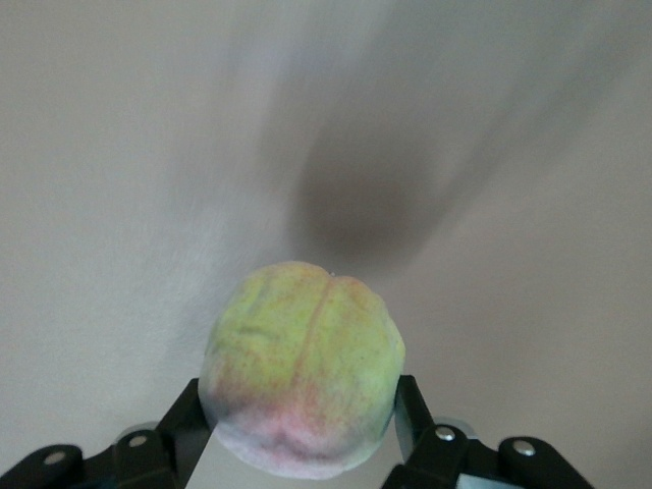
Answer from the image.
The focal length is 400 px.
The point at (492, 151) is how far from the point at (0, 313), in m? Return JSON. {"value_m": 0.311}
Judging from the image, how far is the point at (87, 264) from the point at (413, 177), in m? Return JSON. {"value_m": 0.197}
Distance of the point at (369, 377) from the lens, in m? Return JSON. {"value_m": 0.127}
